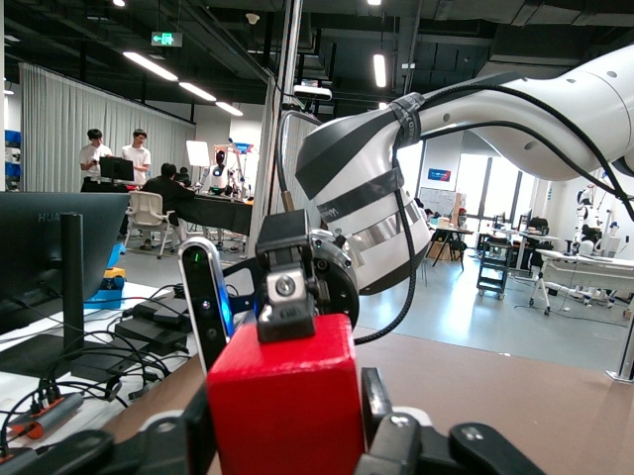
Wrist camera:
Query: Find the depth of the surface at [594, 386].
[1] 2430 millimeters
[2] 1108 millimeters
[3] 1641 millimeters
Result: [2] 1108 millimeters
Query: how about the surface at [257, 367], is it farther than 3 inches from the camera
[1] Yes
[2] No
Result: [1] Yes
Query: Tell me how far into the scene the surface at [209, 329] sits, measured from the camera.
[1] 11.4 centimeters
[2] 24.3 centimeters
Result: [2] 24.3 centimeters
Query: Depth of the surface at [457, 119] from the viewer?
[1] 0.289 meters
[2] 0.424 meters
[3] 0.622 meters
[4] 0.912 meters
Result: [2] 0.424 meters
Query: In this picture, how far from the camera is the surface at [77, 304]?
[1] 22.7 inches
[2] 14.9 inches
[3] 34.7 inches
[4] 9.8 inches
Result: [3] 34.7 inches
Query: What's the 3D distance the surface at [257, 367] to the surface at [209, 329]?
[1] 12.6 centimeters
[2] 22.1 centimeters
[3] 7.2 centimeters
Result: [1] 12.6 centimeters
